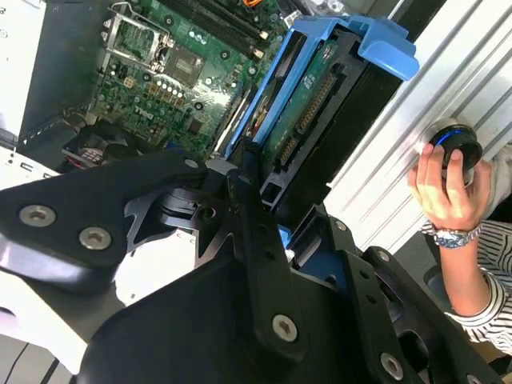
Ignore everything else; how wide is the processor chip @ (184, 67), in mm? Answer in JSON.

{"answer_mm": 41}

